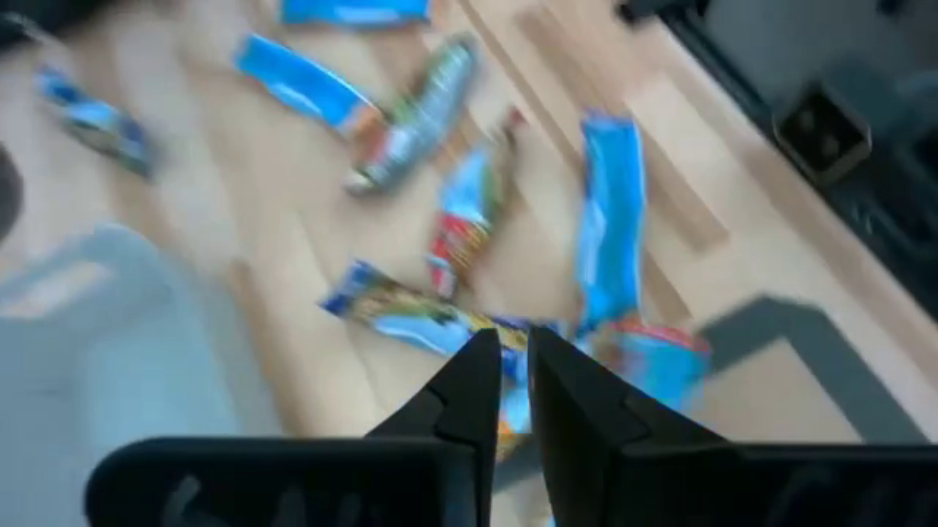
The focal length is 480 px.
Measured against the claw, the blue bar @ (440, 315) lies left.
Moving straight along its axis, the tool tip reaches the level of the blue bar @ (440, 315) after 131 millimeters.
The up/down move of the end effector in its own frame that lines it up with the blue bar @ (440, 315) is 54 millimeters down.
